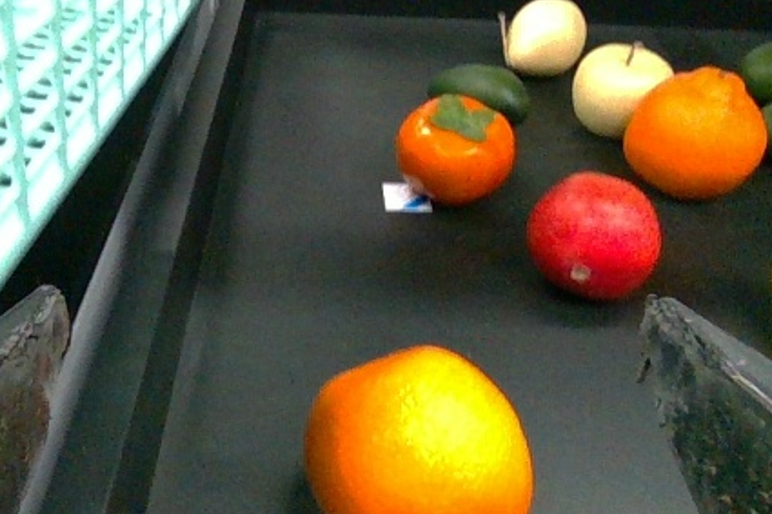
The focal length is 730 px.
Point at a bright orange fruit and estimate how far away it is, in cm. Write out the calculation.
Pixel: (416, 440)
Edge pixels: (306, 433), (527, 444)
Apparent size = √((527 - 306)² + (444 - 433)²) = 221 px
Physical size ≈ 10.0 cm
Distance from the camera = focal length · physical size / apparent size = 730 · 10.0 / 221 = 33.0 cm
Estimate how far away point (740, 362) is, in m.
0.08
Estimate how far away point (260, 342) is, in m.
0.47
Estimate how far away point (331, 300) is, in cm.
50.1
